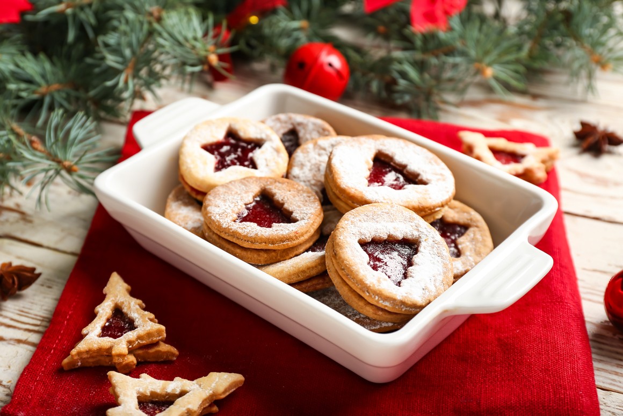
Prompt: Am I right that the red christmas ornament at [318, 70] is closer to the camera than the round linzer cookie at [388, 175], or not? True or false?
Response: False

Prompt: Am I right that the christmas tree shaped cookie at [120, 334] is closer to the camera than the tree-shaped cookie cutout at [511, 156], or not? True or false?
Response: True

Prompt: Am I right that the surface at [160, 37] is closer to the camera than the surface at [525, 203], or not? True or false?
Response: False

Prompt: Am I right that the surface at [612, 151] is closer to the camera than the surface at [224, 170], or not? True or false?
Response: False

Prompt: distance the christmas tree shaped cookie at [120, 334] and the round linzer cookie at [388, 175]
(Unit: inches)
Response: 6.2 inches

